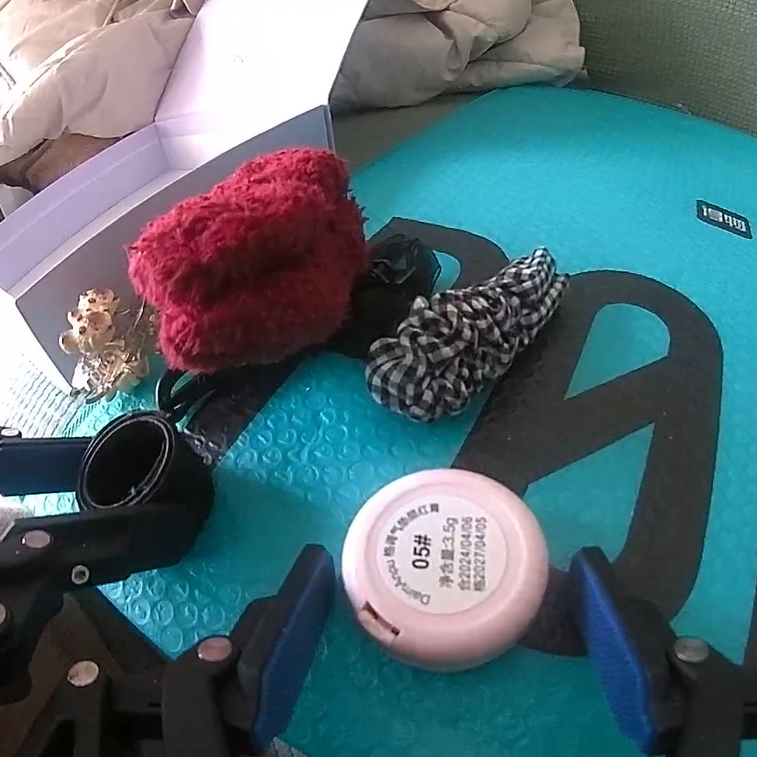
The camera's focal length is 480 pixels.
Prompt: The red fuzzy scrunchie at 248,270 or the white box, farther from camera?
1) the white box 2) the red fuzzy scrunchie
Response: 1

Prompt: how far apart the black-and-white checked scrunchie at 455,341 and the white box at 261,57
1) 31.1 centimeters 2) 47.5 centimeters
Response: 1

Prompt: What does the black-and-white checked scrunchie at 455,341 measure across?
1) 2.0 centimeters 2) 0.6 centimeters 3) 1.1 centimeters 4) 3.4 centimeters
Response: 4

